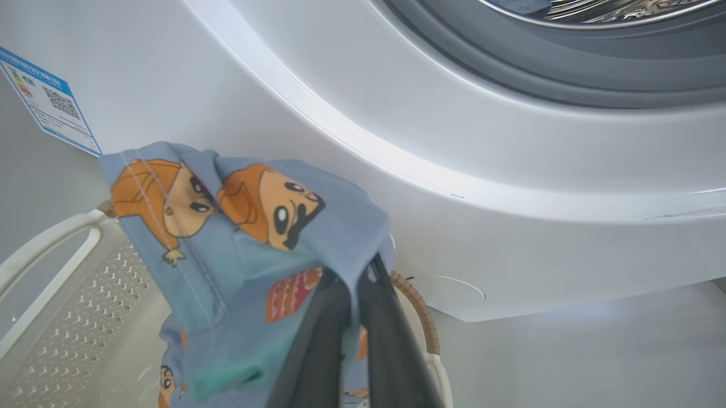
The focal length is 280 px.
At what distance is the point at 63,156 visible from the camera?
12.15 inches

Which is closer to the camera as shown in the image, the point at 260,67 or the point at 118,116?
the point at 260,67

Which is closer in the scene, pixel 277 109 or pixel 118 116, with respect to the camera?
pixel 277 109

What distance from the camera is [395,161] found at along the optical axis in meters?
0.195

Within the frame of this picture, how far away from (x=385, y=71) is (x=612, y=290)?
309 mm

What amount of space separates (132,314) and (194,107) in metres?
0.215

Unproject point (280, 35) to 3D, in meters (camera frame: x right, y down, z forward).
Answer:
(-0.043, -0.087, 0.149)

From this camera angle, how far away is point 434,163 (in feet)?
0.643

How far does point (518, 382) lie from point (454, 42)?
53.8 centimetres

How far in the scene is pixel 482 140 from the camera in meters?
0.177

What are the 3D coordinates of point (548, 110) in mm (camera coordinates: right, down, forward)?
(104, -47, 151)

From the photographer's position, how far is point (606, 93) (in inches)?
5.40

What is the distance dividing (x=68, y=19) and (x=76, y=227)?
4.97 inches

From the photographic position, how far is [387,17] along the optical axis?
0.133 metres

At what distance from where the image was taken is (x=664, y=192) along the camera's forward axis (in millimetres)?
171

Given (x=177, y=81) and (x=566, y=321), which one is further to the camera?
(x=566, y=321)

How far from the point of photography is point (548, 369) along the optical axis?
487 mm

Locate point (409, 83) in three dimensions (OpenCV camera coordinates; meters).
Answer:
(0.027, -0.064, 0.157)

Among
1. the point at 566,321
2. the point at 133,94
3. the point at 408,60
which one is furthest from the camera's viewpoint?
the point at 566,321

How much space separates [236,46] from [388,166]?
11.5 cm

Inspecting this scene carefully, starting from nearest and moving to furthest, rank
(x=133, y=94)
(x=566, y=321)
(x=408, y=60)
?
(x=408, y=60) < (x=133, y=94) < (x=566, y=321)

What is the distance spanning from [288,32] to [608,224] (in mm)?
241

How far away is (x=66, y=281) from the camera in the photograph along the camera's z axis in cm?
17.0
